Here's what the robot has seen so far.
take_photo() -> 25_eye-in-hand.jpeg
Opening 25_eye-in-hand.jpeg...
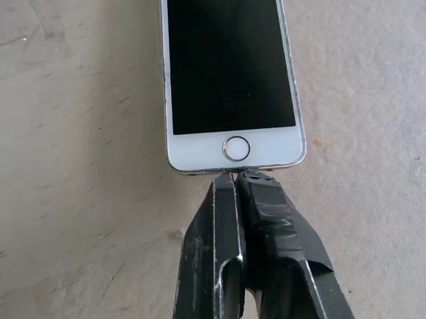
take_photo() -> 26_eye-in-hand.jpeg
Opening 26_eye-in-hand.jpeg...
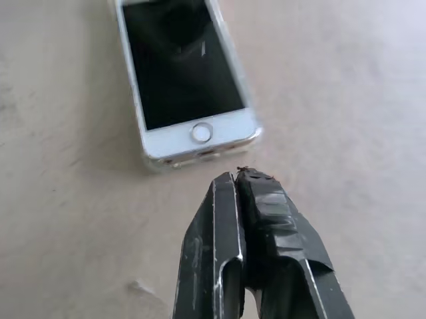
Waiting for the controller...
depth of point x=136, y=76 5.3 in
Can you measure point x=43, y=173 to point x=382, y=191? 6.9 in
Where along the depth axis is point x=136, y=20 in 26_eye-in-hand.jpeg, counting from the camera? 5.8 in
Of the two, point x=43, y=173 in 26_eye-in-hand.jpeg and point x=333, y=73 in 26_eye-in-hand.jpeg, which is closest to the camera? point x=43, y=173 in 26_eye-in-hand.jpeg
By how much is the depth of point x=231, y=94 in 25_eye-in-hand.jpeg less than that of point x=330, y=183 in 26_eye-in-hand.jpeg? 1.1 in
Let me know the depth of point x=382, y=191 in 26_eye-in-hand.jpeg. 5.3 in
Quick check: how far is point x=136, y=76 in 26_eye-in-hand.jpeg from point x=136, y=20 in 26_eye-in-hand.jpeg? 1.5 in
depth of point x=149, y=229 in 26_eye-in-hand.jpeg 5.0 in
